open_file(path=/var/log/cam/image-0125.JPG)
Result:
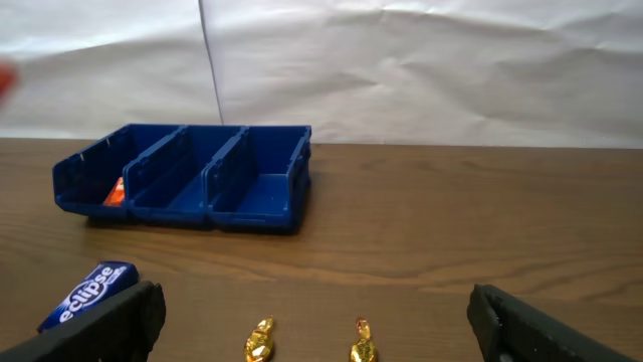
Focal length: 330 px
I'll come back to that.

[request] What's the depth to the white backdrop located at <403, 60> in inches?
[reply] 20
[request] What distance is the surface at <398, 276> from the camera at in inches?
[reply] 13
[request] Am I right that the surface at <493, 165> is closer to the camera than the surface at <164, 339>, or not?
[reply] Nope.
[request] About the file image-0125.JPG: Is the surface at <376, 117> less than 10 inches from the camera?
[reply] Nope.
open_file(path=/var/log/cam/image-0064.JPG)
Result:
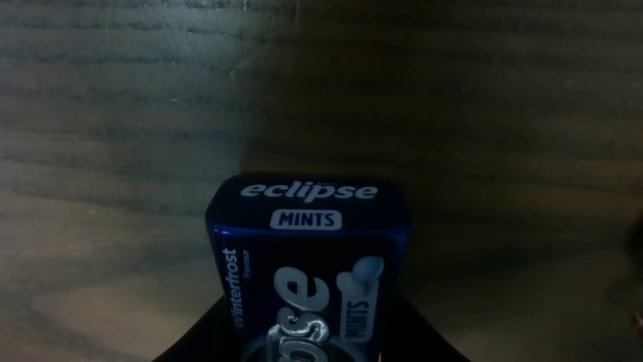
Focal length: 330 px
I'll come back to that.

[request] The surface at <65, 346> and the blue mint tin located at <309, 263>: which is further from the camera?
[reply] surface at <65, 346>
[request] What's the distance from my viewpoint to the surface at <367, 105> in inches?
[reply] 3
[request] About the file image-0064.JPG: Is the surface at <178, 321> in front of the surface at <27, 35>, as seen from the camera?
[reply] Nope.
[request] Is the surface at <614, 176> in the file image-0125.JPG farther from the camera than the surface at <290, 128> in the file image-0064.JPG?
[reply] Yep.
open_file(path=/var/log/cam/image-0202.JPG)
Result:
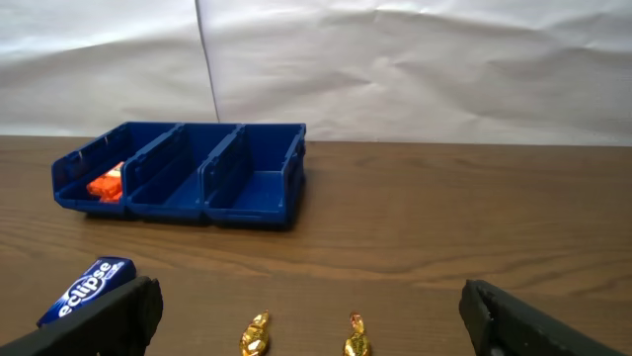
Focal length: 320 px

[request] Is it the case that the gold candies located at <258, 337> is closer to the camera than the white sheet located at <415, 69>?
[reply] Yep.
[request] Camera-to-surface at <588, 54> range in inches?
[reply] 19
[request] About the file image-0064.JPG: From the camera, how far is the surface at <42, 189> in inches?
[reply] 3
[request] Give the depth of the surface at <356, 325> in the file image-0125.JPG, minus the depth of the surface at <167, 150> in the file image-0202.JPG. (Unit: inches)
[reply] -6
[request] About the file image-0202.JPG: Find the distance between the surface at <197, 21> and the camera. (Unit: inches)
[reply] 21
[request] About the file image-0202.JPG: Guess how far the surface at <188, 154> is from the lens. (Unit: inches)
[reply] 20
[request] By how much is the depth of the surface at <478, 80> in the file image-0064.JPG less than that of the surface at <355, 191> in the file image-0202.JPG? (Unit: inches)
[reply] 16
